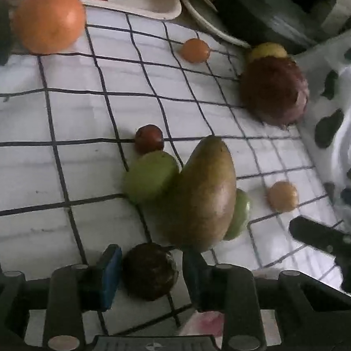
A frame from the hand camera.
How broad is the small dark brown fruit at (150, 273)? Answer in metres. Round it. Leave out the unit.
0.03
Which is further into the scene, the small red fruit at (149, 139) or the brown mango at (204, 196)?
small red fruit
